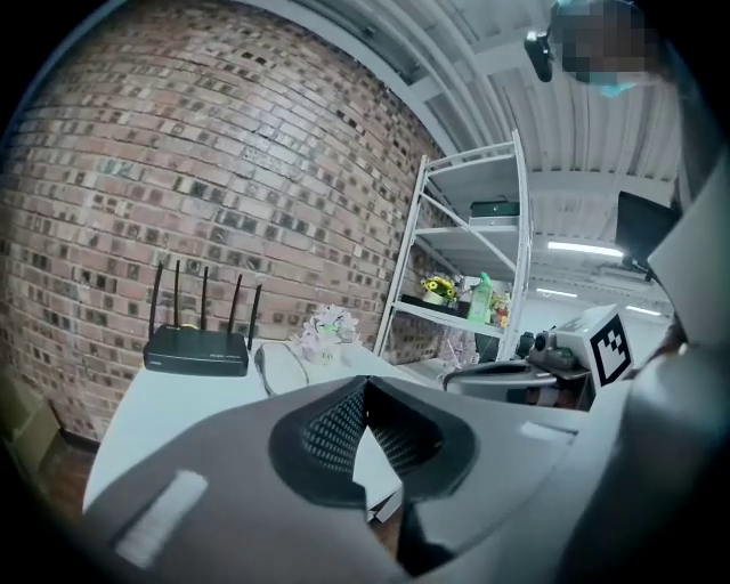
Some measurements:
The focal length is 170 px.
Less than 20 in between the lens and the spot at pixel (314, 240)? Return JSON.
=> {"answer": false}
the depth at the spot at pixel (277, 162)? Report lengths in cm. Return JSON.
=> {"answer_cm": 51.4}
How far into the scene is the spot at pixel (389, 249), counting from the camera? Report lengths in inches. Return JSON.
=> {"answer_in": 36.9}
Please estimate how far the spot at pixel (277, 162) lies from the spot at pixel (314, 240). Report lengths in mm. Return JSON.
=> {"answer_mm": 336}
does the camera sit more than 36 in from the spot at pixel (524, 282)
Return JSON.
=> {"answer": false}
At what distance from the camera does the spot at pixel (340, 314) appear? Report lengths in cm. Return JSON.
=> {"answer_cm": 55.0}
